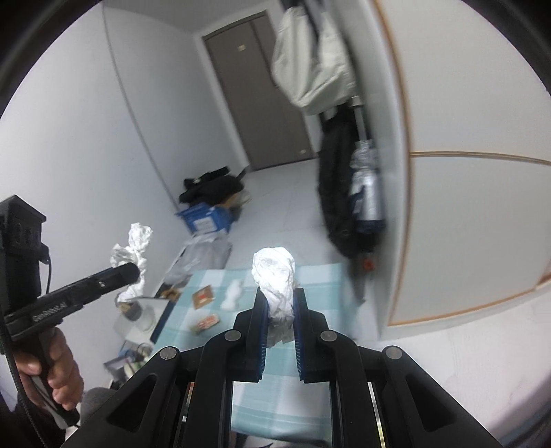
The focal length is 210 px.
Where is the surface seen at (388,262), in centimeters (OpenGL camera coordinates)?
(27.6, -6.1, -49.3)

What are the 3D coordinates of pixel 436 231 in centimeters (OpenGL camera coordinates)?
(31.6, 1.4, -34.8)

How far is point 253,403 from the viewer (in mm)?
292

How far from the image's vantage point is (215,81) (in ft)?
6.274

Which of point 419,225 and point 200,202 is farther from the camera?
point 200,202

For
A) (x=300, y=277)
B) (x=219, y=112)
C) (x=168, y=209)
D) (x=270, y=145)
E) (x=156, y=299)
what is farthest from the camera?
(x=270, y=145)

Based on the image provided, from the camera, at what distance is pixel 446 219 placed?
12.81 inches

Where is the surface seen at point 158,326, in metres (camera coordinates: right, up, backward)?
(-0.544, -0.390, -0.773)

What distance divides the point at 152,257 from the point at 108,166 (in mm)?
643

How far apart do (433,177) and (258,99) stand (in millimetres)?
2390

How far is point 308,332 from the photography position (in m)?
0.082

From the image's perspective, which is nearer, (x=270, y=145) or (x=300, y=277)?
(x=300, y=277)

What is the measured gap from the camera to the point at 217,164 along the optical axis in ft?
6.725

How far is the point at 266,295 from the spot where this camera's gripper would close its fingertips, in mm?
20

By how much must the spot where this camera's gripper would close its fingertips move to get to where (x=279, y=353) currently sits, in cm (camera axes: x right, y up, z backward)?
(-0.5, -18.3, -23.5)

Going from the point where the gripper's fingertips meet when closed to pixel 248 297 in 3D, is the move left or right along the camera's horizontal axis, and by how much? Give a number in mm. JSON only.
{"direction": "left", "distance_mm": 80}

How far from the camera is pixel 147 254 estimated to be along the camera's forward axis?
1.145m

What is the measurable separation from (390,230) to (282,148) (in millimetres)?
2271

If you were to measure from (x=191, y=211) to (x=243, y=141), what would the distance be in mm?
1461

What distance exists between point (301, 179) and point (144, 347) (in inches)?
74.01

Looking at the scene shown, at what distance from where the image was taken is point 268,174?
7.821 ft

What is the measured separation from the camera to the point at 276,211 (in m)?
1.652

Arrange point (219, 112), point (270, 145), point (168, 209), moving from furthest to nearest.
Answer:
point (270, 145) > point (219, 112) > point (168, 209)

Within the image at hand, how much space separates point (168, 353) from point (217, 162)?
2.235m

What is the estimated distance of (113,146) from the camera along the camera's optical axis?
880 mm

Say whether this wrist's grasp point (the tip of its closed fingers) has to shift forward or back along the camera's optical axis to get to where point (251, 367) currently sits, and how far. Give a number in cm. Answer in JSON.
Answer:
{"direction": "back", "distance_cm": 6.3}

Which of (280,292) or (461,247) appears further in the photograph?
(461,247)
